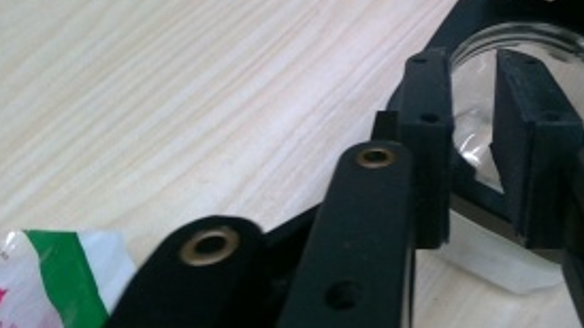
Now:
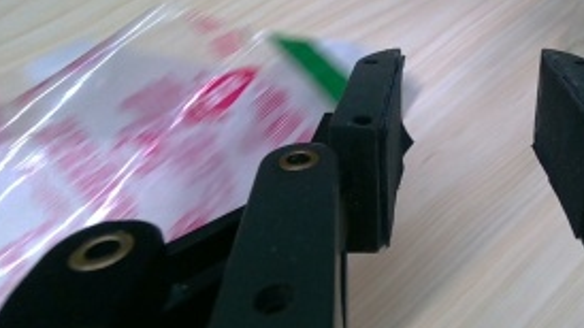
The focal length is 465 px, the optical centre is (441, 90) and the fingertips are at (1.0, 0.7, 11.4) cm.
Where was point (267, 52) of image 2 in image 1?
[18, 263]
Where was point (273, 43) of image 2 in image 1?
[26, 247]
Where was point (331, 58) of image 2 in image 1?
[90, 266]
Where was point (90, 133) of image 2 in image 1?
out of view
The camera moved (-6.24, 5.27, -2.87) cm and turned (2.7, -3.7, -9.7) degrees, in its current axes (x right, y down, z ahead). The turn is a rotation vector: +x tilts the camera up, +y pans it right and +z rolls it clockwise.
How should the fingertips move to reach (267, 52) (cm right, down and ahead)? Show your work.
Same point in image 1: (18, 263)
Lens distortion: small
Corrected for the turn = (18, 263) rotated by (-2.7, 3.7, 9.7) degrees = (41, 209)
Parallax in x = 41 − 267 = -226 px
Pixels from centre = 41 − 441 = -400 px
Depth = (focal length × move right − pixels from centre × move ahead) ÷ parallax = (465 × (-6.24) − (-400) × (-2.87)) ÷ (-226) = (-2901.6 − 1148) ÷ (-226) = -4049.6 ÷ (-226) = 17.9 cm
Right of the camera = (x − centre x) × depth ÷ focal length = (267 − 441) × 17.9 ÷ 465 = -6.7 cm
Down from the camera = (y − centre y) × depth ÷ focal length = (52 − 90) × 17.9 ÷ 465 = -1.5 cm
Offset = (right, down, depth) − fingertips = (-6.7, -1.5, 17.9) − (1.0, 0.7, 11.4) = (-7.7, -2.2, 6.5) cm
If I closed now, would that point be between the fingertips? no
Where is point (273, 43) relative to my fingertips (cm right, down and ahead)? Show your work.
Same point in image 1: (26, 247)
Lens distortion: small
Corrected for the turn = (26, 247) rotated by (-2.7, 3.7, 9.7) degrees = (51, 195)
Parallax in x = 51 − 273 = -222 px
Pixels from centre = 51 − 441 = -390 px
Depth = (focal length × move right − pixels from centre × move ahead) ÷ parallax = (465 × (-6.24) − (-390) × (-2.87)) ÷ (-222) = (-2901.6 − 1119.3) ÷ (-222) = -4020.9 ÷ (-222) = 18.1 cm
Right of the camera = (x − centre x) × depth ÷ focal length = (273 − 441) × 18.1 ÷ 465 = -6.5 cm
Down from the camera = (y − centre y) × depth ÷ focal length = (43 − 90) × 18.1 ÷ 465 = -1.8 cm
Offset = (right, down, depth) − fingertips = (-6.5, -1.8, 18.1) − (1.0, 0.7, 11.4) = (-7.5, -2.5, 6.7) cm
If I closed now, would that point be between the fingertips? no
